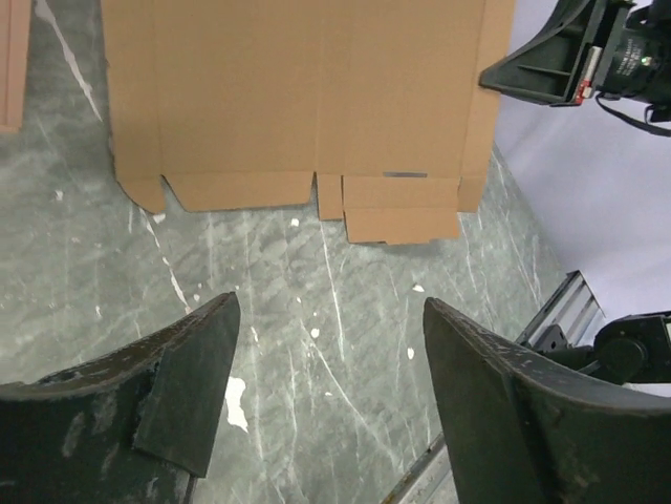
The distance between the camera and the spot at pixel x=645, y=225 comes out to 62.0 centimetres.
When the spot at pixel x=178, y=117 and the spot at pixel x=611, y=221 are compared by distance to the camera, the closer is the spot at pixel x=178, y=117.
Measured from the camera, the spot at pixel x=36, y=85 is 25.7 centimetres away.
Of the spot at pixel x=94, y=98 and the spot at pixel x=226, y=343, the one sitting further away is the spot at pixel x=94, y=98.
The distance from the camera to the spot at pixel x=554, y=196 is 68.4 centimetres.
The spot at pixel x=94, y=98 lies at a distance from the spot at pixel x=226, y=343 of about 23.5 centimetres.
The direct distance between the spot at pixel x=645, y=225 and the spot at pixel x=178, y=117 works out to 67.5 centimetres.
